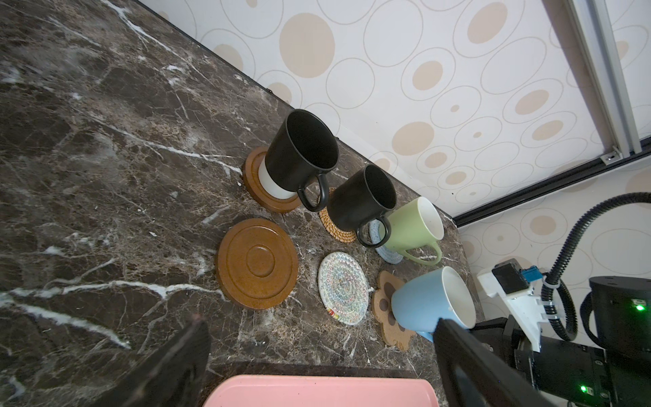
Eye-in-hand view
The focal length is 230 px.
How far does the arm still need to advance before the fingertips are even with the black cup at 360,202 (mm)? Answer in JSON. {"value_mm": 264}
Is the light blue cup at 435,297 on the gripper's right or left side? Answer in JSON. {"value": "right"}
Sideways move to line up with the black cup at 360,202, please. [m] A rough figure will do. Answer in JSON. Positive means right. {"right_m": 0.06}
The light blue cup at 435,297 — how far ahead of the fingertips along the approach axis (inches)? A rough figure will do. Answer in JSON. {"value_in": 7}
